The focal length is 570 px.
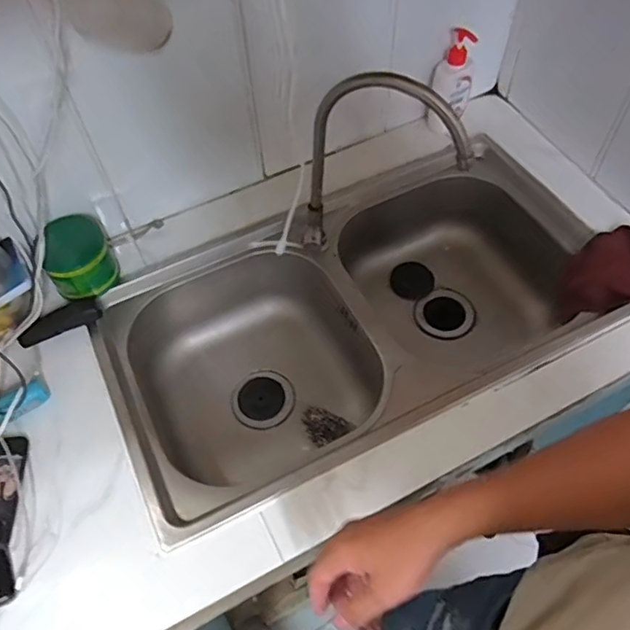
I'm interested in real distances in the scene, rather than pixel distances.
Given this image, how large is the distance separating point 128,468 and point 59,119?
45.7 centimetres

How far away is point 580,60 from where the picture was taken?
911mm

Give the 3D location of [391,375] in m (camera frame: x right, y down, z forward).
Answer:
(0.106, 0.084, 0.796)

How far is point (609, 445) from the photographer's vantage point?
16.66 inches

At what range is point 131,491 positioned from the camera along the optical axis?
0.698m

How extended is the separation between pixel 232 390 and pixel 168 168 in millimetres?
376

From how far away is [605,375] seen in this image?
0.766 metres

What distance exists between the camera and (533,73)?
981 millimetres

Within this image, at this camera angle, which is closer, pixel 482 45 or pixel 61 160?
pixel 61 160

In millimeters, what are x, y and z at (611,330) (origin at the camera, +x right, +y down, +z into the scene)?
(401, 21, 779)

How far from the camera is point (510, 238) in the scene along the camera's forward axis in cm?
97.7

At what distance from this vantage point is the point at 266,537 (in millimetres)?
668

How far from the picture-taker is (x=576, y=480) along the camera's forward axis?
1.411 feet

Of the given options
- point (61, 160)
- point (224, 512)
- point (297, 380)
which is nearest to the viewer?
point (224, 512)

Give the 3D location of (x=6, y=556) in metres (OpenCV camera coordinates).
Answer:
(-0.362, 0.284, 0.656)

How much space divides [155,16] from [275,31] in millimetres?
192

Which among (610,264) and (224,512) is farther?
(610,264)

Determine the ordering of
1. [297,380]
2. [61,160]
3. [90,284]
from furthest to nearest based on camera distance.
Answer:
1. [297,380]
2. [90,284]
3. [61,160]

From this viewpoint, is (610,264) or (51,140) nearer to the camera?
(51,140)

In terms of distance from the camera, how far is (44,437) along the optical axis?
731 mm

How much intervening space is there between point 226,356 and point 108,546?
1.243 feet

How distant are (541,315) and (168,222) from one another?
637 mm

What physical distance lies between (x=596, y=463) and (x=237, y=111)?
678 millimetres
